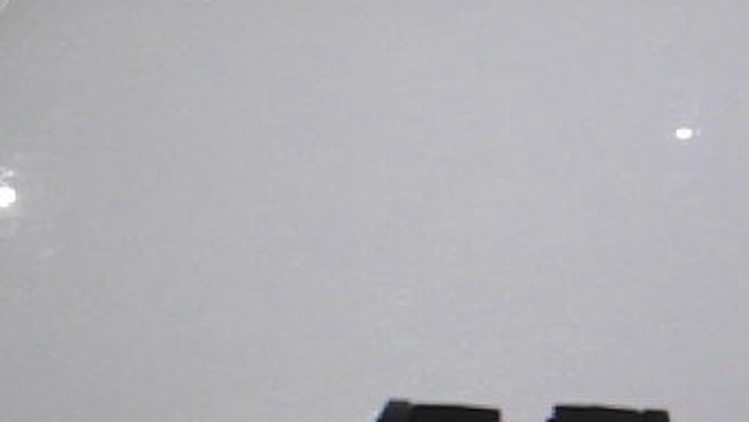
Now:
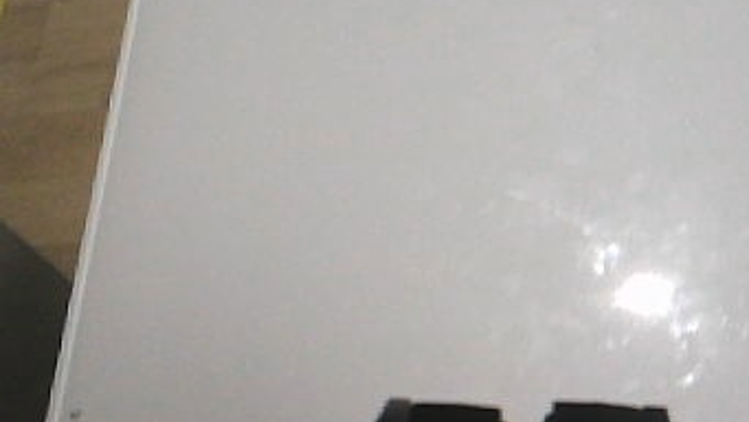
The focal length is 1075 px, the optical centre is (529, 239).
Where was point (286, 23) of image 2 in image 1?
[156, 39]
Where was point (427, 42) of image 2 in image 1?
[302, 61]
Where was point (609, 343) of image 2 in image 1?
[463, 306]
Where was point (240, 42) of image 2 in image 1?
[102, 51]
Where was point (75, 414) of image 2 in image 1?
out of view
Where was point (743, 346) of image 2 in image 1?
[610, 312]
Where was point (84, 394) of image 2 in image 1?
out of view
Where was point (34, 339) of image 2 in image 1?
out of view
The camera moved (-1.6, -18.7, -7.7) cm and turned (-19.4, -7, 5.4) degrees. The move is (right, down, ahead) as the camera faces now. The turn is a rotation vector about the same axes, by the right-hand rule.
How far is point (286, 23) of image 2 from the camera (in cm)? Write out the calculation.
Same point in image 1: (156, 39)
Lens distortion: small
With the camera's turn undone = (156, 39) rotated by (19.4, 7, -5.4) degrees = (226, -328)
Shift in y = -328 - 23 = -351 px
Pixels from centre = -328 - 239 = -567 px
Depth = (focal length * move down - pixels from centre * move ahead) / shift = (1075 * (-18.7) - (-567) * (-7.7)) / (-351) = (-20102.5 - 4365.9) / (-351) = -24468.4 / (-351) = 69.7 cm
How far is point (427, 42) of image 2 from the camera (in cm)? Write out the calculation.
Same point in image 1: (302, 61)
Lens distortion: small
With the camera's turn undone = (302, 61) rotated by (19.4, 7, -5.4) degrees = (383, -324)
Shift in y = -324 - 42 = -366 px
Pixels from centre = -324 - 239 = -563 px
Depth = (focal length * move down - pixels from centre * move ahead) / shift = (1075 * (-18.7) - (-563) * (-7.7)) / (-366) = (-20102.5 - 4335.1) / (-366) = -24437.6 / (-366) = 66.8 cm
